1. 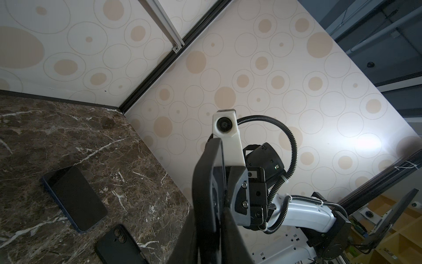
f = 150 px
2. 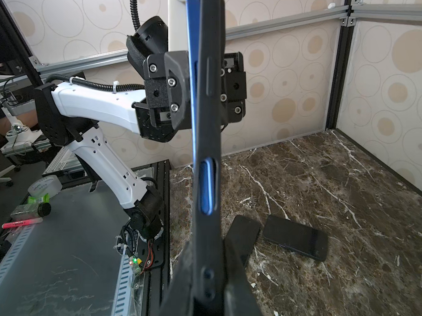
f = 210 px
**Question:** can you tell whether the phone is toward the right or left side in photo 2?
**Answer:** Right.

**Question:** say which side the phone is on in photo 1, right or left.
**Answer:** Left.

